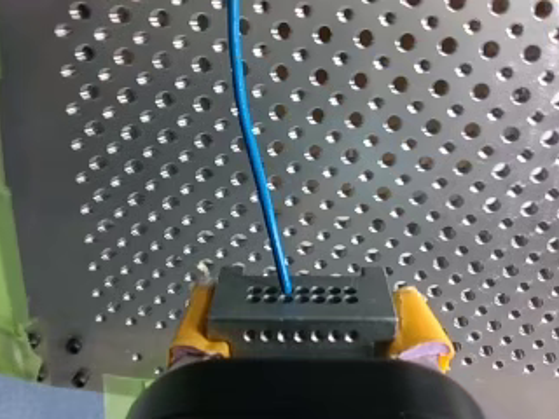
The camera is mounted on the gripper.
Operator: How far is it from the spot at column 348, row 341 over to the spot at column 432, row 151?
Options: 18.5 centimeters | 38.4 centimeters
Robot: 18.5 centimeters
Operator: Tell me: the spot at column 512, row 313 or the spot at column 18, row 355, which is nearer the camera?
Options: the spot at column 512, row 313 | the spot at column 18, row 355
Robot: the spot at column 512, row 313
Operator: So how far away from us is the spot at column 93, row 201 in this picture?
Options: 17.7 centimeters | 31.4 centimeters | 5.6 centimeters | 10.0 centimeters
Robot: 31.4 centimeters
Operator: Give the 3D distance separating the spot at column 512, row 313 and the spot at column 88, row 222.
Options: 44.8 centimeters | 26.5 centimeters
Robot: 26.5 centimeters
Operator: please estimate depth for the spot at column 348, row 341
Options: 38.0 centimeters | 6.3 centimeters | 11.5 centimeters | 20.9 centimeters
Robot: 11.5 centimeters
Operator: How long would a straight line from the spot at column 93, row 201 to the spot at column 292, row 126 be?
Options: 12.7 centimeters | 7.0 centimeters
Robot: 12.7 centimeters
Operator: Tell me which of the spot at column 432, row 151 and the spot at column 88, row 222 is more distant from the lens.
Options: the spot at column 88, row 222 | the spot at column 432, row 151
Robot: the spot at column 88, row 222
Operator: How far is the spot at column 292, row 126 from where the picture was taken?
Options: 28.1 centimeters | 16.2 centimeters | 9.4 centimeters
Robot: 28.1 centimeters
